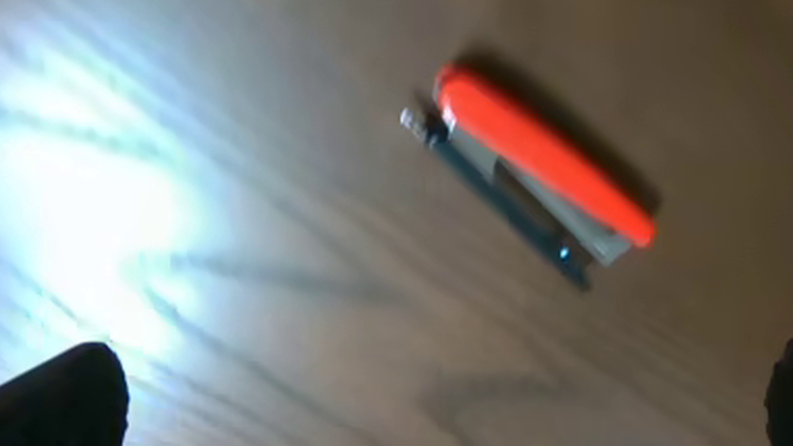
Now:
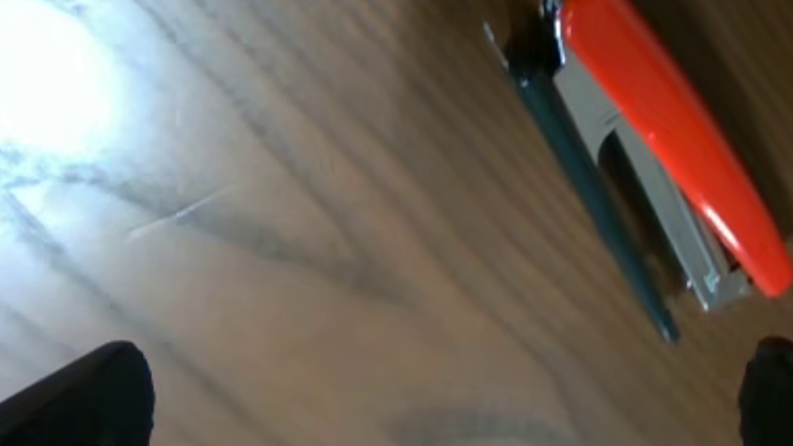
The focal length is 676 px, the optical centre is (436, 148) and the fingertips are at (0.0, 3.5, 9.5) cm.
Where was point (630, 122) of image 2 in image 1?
[501, 152]
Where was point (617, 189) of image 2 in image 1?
[518, 198]
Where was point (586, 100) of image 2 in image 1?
[476, 146]
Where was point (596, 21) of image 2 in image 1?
[462, 95]
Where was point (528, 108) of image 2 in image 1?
[441, 159]
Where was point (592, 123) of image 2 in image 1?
[485, 160]
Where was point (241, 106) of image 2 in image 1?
[268, 196]
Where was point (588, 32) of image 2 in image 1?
[459, 103]
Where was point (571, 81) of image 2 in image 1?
[461, 135]
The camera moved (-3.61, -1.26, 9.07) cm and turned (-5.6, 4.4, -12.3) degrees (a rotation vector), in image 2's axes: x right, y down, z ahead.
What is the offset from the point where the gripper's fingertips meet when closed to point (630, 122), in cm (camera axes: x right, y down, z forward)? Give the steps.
In image 1: (501, 152)
Lens distortion: small
Corrected for the turn = (501, 152) rotated by (5.6, -4.4, 12.3) degrees = (454, 95)
Parallax in x = 454 - 630 = -176 px
Pixels from centre = 454 - 436 = 18 px
Depth = (focal length * move right - pixels from centre * move ahead) / parallax = (676 * (-3.61) - 18 * 9.07) / (-176) = (-2440.36 - 163.26) / (-176) = -2603.62 / (-176) = 14.8 cm
Right of the camera = (x - centre x) * depth / focal length = (630 - 436) * 14.8 / 676 = 4.2 cm
Down from the camera = (y - centre y) * depth / focal length = (122 - 148) * 14.8 / 676 = -0.6 cm
From the fingertips = (right, down, depth) - fingertips = (4.2, -0.6, 14.8) - (0.0, 3.5, 9.5) = (4.2, -4.1, 5.3) cm
Between the fingers? no
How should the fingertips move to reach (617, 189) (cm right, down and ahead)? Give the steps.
In image 1: (518, 198)
Lens distortion: small
Corrected for the turn = (518, 198) rotated by (5.6, -4.4, 12.3) degrees = (461, 143)
Parallax in x = 461 - 617 = -156 px
Pixels from centre = 461 - 436 = 25 px
Depth = (focal length * move right - pixels from centre * move ahead) / parallax = (676 * (-3.61) - 25 * 9.07) / (-156) = (-2440.36 - 226.75) / (-156) = -2667.11 / (-156) = 17.1 cm
Right of the camera = (x - centre x) * depth / focal length = (617 - 436) * 17.1 / 676 = 4.6 cm
Down from the camera = (y - centre y) * depth / focal length = (189 - 148) * 17.1 / 676 = 1.0 cm
From the fingertips = (right, down, depth) - fingertips = (4.6, 1.0, 17.1) - (0.0, 3.5, 9.5) = (4.6, -2.5, 7.6) cm
Between the fingers? no
